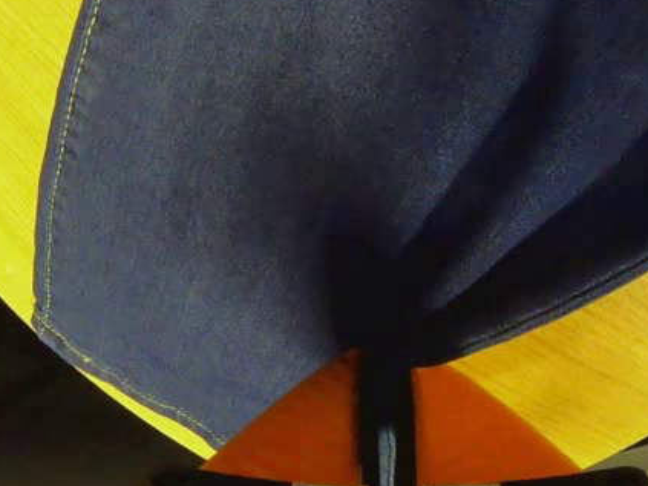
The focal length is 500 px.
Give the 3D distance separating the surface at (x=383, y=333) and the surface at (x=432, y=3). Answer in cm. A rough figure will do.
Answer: 9 cm
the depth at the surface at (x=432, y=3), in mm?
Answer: 84 mm
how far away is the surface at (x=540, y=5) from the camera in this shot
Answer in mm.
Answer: 76 mm
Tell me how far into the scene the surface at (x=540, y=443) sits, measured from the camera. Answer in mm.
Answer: 85 mm
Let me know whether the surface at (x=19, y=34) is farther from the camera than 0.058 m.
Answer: Yes
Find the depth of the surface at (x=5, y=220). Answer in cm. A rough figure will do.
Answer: 19 cm
